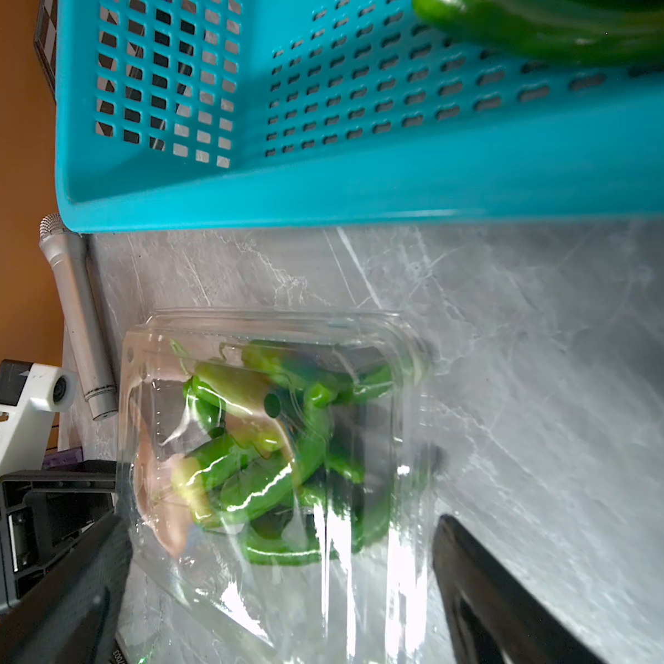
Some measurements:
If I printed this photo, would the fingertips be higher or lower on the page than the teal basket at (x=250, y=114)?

Lower

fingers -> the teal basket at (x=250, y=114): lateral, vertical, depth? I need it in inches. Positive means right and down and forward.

(-0.8, -3.7, +8.0)

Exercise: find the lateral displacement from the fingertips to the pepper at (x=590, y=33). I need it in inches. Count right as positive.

+3.7

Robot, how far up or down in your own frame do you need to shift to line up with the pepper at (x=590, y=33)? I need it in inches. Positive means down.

-4.4

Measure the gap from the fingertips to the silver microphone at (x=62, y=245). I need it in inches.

17.0

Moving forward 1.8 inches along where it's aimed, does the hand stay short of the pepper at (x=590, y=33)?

Yes

